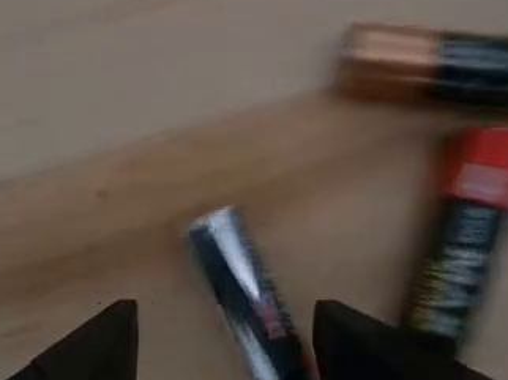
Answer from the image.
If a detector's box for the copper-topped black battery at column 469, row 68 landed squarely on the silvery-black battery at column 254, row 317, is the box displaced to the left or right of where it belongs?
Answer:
Left
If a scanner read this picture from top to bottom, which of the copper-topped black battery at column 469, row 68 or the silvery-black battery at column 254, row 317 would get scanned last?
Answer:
The silvery-black battery
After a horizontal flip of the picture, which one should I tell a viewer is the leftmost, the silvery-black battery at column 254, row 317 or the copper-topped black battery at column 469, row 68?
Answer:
The copper-topped black battery
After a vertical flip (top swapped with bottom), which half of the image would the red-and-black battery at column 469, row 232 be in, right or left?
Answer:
Right
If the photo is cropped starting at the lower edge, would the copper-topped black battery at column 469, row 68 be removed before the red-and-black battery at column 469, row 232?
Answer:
No
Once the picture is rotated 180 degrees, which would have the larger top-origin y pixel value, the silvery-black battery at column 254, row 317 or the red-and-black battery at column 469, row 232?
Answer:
The red-and-black battery
